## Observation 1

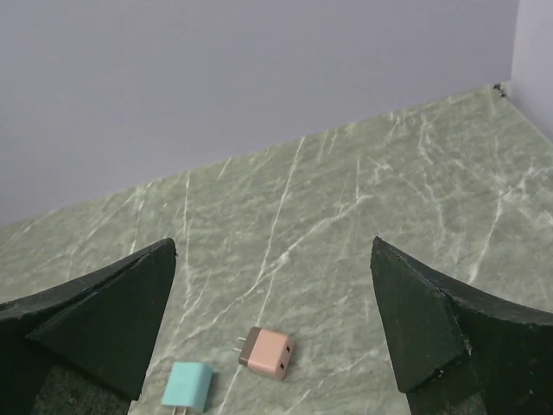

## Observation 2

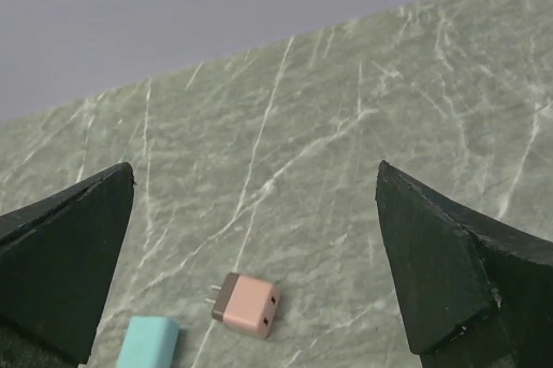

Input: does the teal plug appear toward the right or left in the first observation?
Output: left
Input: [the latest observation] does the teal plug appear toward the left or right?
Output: left
